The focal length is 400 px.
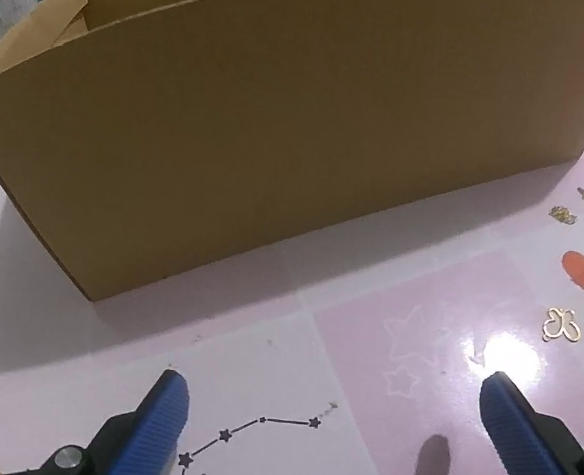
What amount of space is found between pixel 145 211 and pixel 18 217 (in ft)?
0.479

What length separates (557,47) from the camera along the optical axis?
5.17 inches

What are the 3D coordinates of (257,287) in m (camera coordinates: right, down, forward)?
(-0.015, 0.021, 0.165)

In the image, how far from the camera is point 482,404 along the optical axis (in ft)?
0.336

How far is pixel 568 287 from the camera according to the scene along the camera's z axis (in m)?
0.150

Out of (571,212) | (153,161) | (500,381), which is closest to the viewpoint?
(500,381)

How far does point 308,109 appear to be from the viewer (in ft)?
0.424

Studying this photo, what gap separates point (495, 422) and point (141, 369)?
5.08 inches

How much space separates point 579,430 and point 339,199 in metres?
0.139

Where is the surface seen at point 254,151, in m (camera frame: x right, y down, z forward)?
(-0.013, -0.030, 0.136)

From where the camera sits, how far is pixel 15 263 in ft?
0.623

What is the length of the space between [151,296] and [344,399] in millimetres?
93

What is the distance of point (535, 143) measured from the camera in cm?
18.0

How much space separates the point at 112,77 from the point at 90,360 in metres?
0.114

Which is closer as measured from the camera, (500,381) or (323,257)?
(500,381)

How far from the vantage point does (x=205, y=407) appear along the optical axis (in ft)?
0.438

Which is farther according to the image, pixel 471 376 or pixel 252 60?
pixel 471 376

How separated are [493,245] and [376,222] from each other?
2.24 inches

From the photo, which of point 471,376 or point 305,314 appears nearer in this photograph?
point 471,376

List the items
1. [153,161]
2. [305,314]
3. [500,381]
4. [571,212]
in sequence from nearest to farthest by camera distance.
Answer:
1. [500,381]
2. [153,161]
3. [305,314]
4. [571,212]

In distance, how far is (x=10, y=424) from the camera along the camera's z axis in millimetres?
130

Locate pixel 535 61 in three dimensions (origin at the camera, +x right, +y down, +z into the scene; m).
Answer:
(0.101, -0.078, 0.135)

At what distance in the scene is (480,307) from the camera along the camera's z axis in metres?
0.149
